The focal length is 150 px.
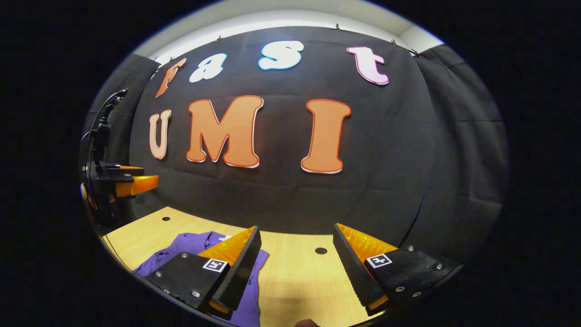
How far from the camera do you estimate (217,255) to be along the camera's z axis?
81mm

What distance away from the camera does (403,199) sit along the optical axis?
0.508 metres

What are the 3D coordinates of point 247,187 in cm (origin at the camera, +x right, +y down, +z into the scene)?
(-17.4, 8.6, 55.9)

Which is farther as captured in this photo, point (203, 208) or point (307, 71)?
point (203, 208)

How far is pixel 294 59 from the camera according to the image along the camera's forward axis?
1.345 feet

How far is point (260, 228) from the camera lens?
0.640m

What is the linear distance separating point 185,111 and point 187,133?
116mm

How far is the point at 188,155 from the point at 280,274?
643 mm

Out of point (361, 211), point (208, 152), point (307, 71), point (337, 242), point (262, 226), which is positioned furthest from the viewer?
point (262, 226)

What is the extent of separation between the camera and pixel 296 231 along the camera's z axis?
24.78 inches

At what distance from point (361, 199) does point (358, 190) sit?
0.055 m

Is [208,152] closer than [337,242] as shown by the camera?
No

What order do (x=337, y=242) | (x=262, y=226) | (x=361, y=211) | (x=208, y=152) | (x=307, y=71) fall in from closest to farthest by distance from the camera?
(x=337, y=242) → (x=307, y=71) → (x=208, y=152) → (x=361, y=211) → (x=262, y=226)

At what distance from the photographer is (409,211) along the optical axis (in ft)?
1.664

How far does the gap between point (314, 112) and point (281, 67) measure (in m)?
0.247

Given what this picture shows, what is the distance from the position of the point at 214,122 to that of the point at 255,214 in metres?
0.472

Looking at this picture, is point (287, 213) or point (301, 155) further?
point (287, 213)

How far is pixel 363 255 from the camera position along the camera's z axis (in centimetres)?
7.9

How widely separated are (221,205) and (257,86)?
595mm

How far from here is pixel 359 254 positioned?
81mm

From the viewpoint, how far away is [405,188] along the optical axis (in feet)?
1.636

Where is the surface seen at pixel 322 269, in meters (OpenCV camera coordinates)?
(0.109, 0.403, 0.386)

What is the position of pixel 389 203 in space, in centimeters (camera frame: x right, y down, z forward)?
(43.9, 17.8, 53.0)
